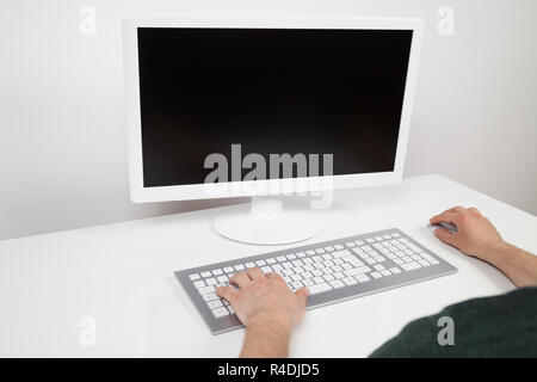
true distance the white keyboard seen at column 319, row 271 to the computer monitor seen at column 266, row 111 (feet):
0.9
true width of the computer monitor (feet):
1.6
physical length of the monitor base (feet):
0.7
